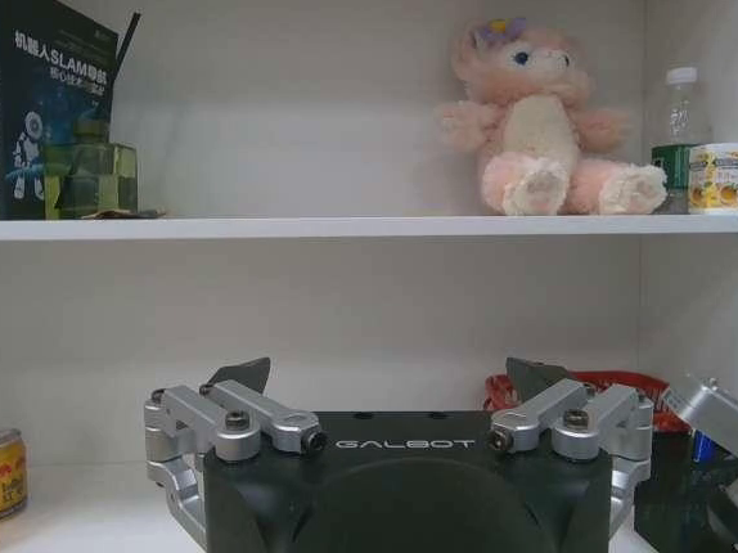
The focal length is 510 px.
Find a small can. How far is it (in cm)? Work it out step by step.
Location: (5, 453)
Edges: (4, 430), (6, 517)
Span in the image = √((6 − 4)² + (517 − 430)²) = 87 px
True span ≈ 9.8 cm
Depth = focal length × true span / span in the image = 510 × 9.8 / 87 = 57.4 cm
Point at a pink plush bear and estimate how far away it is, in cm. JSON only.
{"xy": [525, 118], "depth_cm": 61.8}
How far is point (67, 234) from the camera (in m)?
0.47
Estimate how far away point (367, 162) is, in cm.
72.0
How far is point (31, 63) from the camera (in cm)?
55.0
